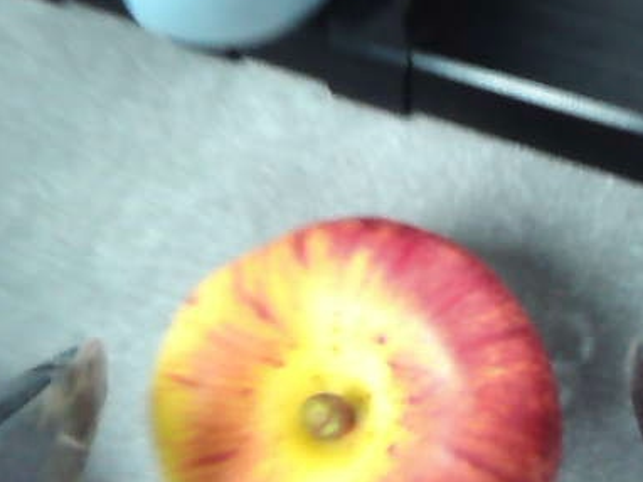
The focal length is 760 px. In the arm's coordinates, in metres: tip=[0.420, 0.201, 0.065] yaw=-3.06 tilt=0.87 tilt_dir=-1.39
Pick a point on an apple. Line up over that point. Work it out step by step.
Apple: pixel (356, 405)
Where the gripper would land: (372, 360)
Gap right in the image ≈ 0.000 m
Gap up in the image ≈ -0.012 m
Image right, in the arm's axes = (cos(yaw), sin(yaw)) = (cos(-3.06), sin(-3.06)) = (-0.997, -0.082)
Image up, in the arm's axes = (-sin(yaw), cos(yaw)) = (0.082, -0.997)
Move = gap right * image right + gap up * image up = 0.000 * (-0.997, -0.082) + (-0.012) * (0.082, -0.997) = (-0.001, 0.012) m
Goal = tip + move = (0.420, 0.201) + (-0.001, 0.012) = (0.419, 0.213) m
Length of the move = sqrt((-0.001)^2 + 0.012^2) = 0.012 m
Lined up before the move (within 0.02 m)? 0.012 < 0.02, so yes
